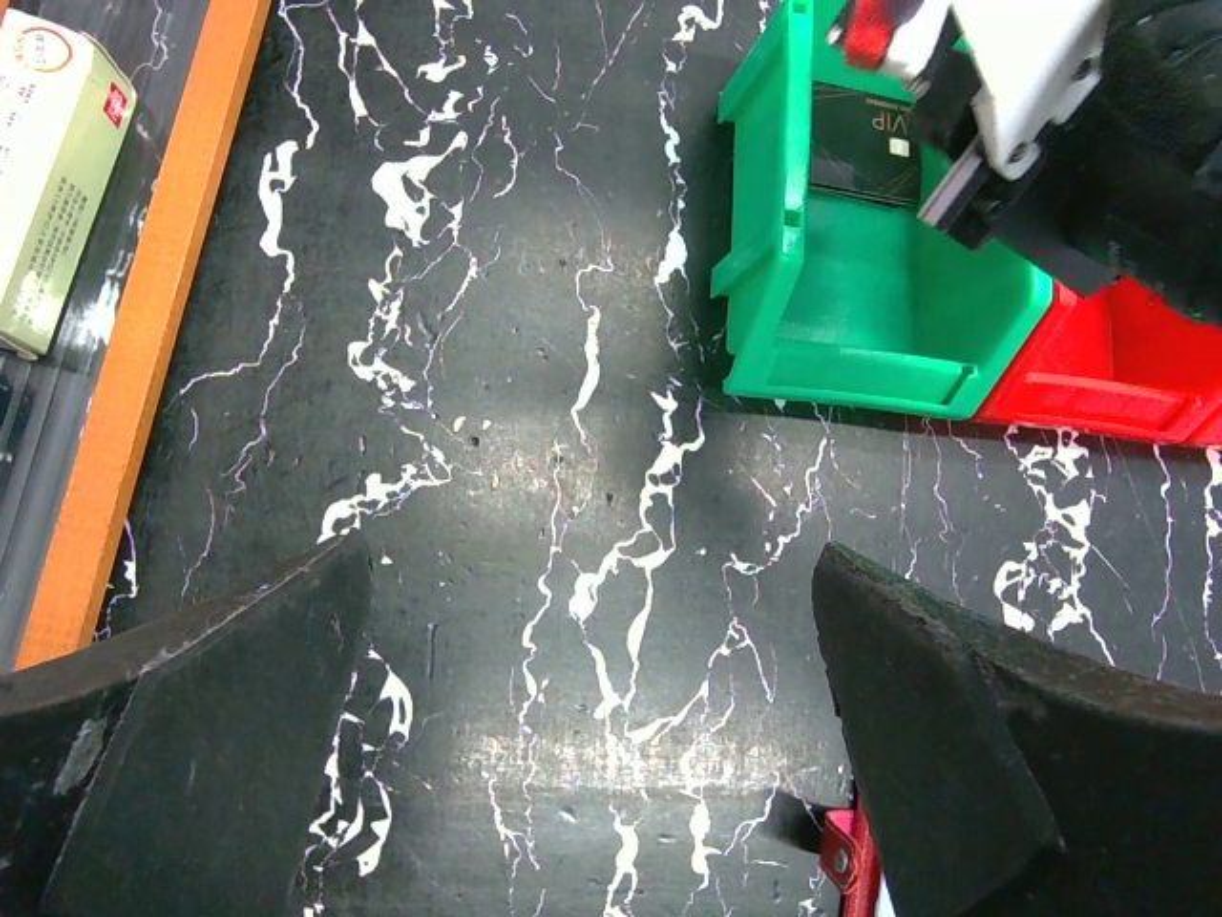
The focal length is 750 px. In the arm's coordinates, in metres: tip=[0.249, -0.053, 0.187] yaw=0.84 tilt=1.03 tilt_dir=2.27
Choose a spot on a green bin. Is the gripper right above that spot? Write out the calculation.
Green bin: at (860, 306)
Where the gripper would land: (499, 564)
Error right in the image ≈ 0.173 m
Error up in the image ≈ 0.128 m
Image right, in the arm's axes = (cos(yaw), sin(yaw)) = (cos(0.84), sin(0.84)) = (0.667, 0.745)
Image up, in the arm's axes = (-sin(yaw), cos(yaw)) = (-0.745, 0.667)
Move = error right · image right + error up · image up = 0.173 · (0.667, 0.745) + 0.128 · (-0.745, 0.667) = (0.020, 0.214) m
Goal = tip + move = (0.249, -0.053) + (0.020, 0.214) = (0.269, 0.161) m
Distance to move = √(0.020² + 0.214²) = 0.215 m
Lined up (within 0.02 m)? 0.215 ≥ 0.02, so no
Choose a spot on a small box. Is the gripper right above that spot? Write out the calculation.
Small box: at (65, 96)
Where the gripper would land: (499, 564)
Error right in the image ≈ -0.162 m
Error up in the image ≈ 0.161 m
Image right, in the arm's axes = (cos(yaw), sin(yaw)) = (cos(0.84), sin(0.84)) = (0.667, 0.745)
Image up, in the arm's axes = (-sin(yaw), cos(yaw)) = (-0.745, 0.667)
Move = error right · image right + error up · image up = -0.162 · (0.667, 0.745) + 0.161 · (-0.745, 0.667) = (-0.228, -0.013) m
Goal = tip + move = (0.249, -0.053) + (-0.228, -0.013) = (0.021, -0.066) m
Distance to move = √((-0.228)² + (-0.013)²) = 0.228 m
Lined up (within 0.02 m)? 0.228 ≥ 0.02, so no
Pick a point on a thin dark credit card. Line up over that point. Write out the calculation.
Thin dark credit card: at (863, 148)
Where the gripper would land: (499, 564)
Error right in the image ≈ 0.174 m
Error up in the image ≈ 0.209 m
Image right, in the arm's axes = (cos(yaw), sin(yaw)) = (cos(0.84), sin(0.84)) = (0.667, 0.745)
Image up, in the arm's axes = (-sin(yaw), cos(yaw)) = (-0.745, 0.667)
Move = error right · image right + error up · image up = 0.174 · (0.667, 0.745) + 0.209 · (-0.745, 0.667) = (-0.040, 0.269) m
Goal = tip + move = (0.249, -0.053) + (-0.040, 0.269) = (0.209, 0.216) m
Distance to move = √((-0.040)² + 0.269²) = 0.272 m
Lined up already (within 0.02 m)? 0.272 ≥ 0.02, so no
